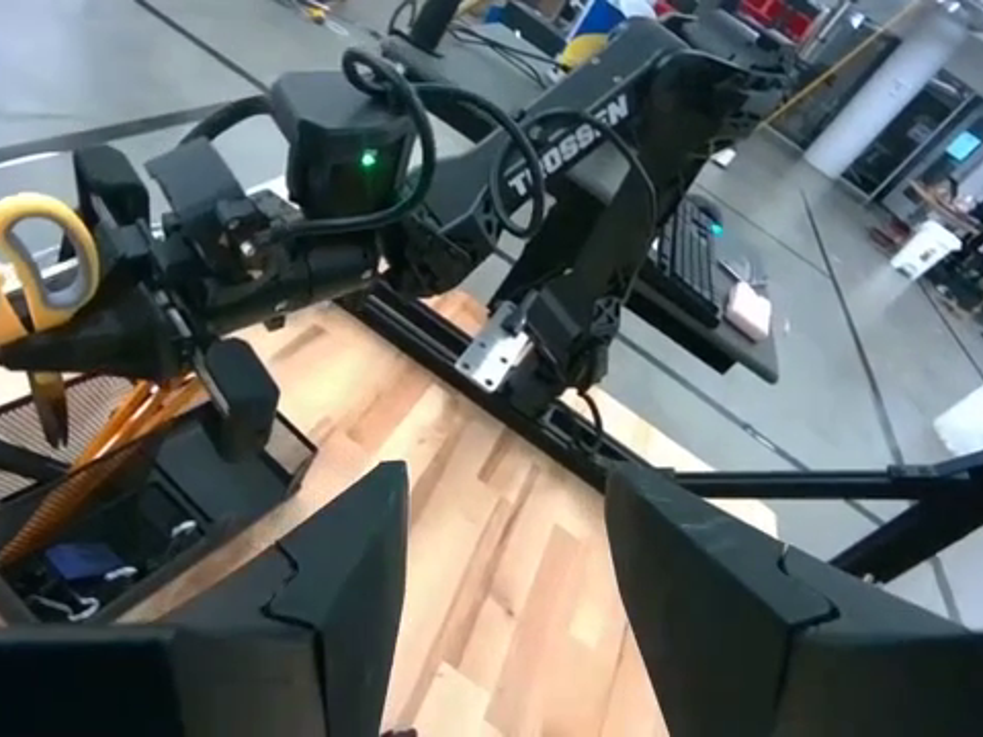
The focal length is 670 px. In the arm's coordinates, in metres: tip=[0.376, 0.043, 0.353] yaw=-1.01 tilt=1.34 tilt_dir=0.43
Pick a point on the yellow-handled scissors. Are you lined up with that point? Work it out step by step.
Yellow-handled scissors: at (1, 318)
Going straight down, the gripper lands: below the picture
Error right in the picture ≈ -0.149 m
Error up in the picture ≈ 0.173 m
Picture right, in the arm's axes = (cos(yaw), sin(yaw)) = (cos(-1.01), sin(-1.01)) = (0.532, -0.847)
Picture up, in the arm's axes = (-sin(yaw), cos(yaw)) = (0.847, 0.532)
Move = error right · picture right + error up · picture up = -0.149 · (0.532, -0.847) + 0.173 · (0.847, 0.532) = (0.067, 0.218) m
Target = tip + move = (0.376, 0.043) + (0.067, 0.218) = (0.443, 0.261) m
Distance to move = √(0.067² + 0.218²) = 0.228 m
Lined up (within 0.02 m)? 0.228 ≥ 0.02, so no
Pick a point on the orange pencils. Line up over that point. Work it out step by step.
Orange pencils: at (117, 443)
Going straight down, the gripper lands: below the picture
Error right in the picture ≈ -0.091 m
Error up in the picture ≈ 0.205 m
Picture right, in the arm's axes = (cos(yaw), sin(yaw)) = (cos(-1.01), sin(-1.01)) = (0.532, -0.847)
Picture up, in the arm's axes = (-sin(yaw), cos(yaw)) = (0.847, 0.532)
Move = error right · picture right + error up · picture up = -0.091 · (0.532, -0.847) + 0.205 · (0.847, 0.532) = (0.125, 0.186) m
Target = tip + move = (0.376, 0.043) + (0.125, 0.186) = (0.501, 0.229) m
Distance to move = √(0.125² + 0.186²) = 0.224 m
Lined up already (within 0.02 m)? 0.224 ≥ 0.02, so no
